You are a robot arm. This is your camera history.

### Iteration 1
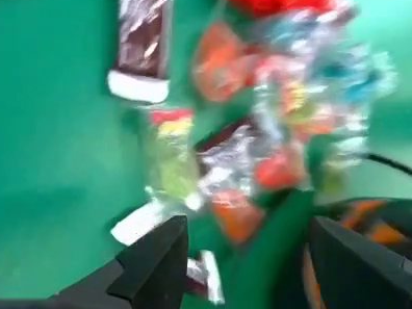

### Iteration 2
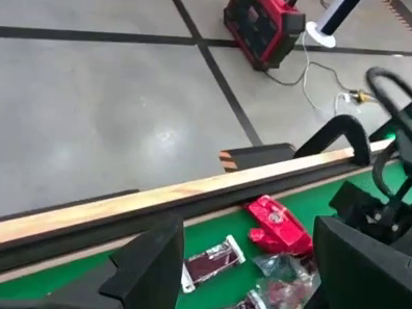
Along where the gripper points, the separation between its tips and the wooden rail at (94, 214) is one hundred eighty-four millimetres.
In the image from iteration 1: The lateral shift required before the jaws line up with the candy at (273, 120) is twenty millimetres right.
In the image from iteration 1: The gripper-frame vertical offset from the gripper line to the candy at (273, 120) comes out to seventeen millimetres up.
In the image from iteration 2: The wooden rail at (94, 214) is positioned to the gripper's left.
